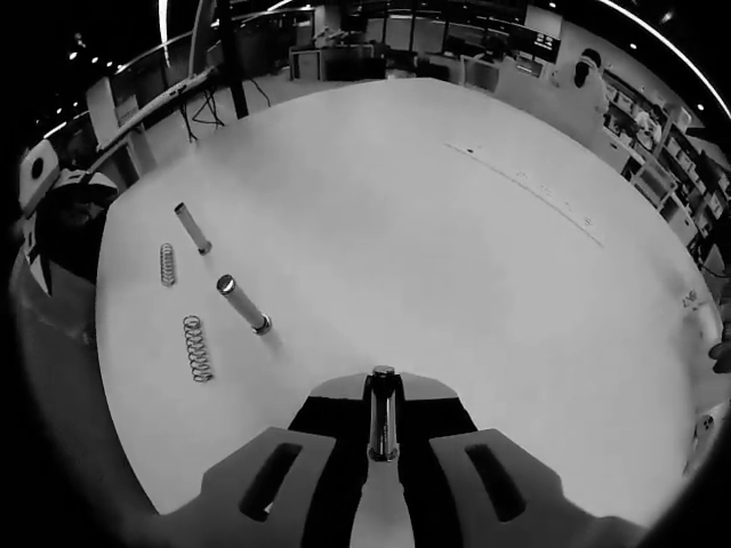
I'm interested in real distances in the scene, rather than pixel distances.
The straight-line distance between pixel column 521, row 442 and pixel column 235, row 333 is 22.1 cm.
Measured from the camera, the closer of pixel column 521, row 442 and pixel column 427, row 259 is pixel column 521, row 442.
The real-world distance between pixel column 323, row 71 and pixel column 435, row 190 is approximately 501.4 cm.
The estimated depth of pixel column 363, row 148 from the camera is 31.7 cm.
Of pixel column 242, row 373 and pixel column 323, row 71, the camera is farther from pixel column 323, row 71.
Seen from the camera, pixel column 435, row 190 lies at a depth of 26.2 cm.
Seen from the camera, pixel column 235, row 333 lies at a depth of 15.7 cm.
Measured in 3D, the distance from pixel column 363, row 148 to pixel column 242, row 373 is 31.3 cm.
